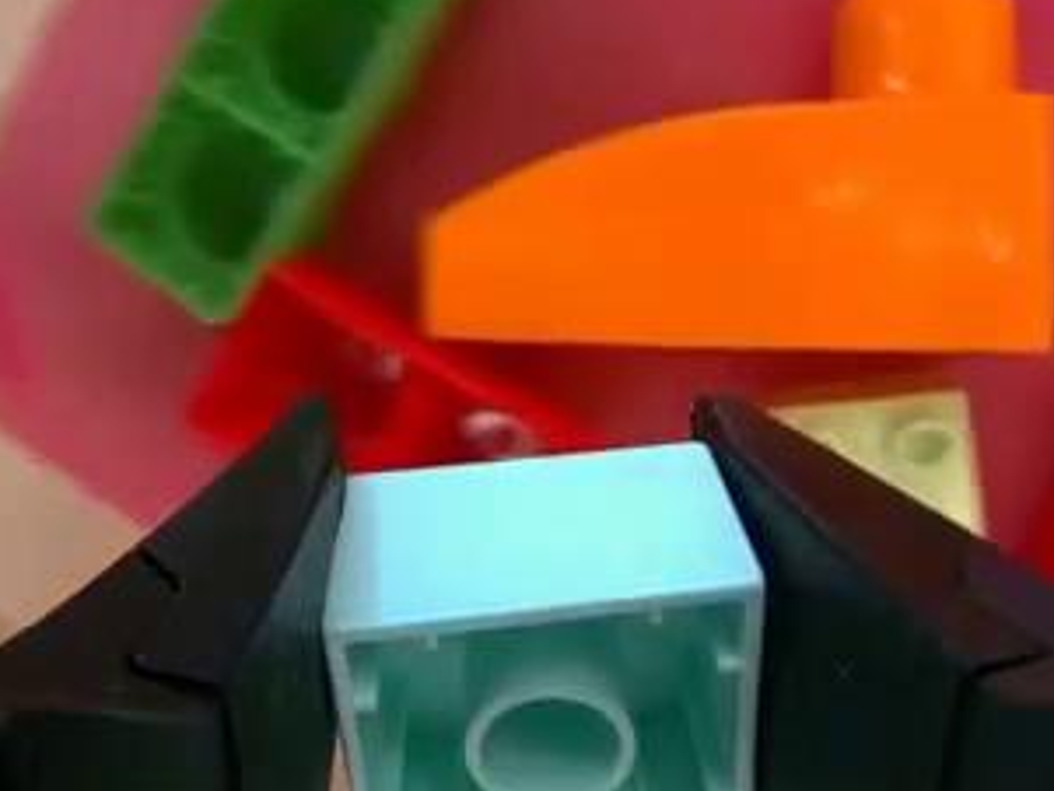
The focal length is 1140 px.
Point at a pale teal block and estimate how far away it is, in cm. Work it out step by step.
Location: (548, 645)
Endpoints: (335, 706), (756, 664)
Size in pixels = √((756 - 335)² + (706 - 664)²) = 423 px
Physical size ≈ 3.1 cm
Depth = focal length · physical size / size in pixels = 1140 · 3.1 / 423 = 8.4 cm
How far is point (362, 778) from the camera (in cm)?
8.4
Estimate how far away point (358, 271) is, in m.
0.223
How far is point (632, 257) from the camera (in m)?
0.177
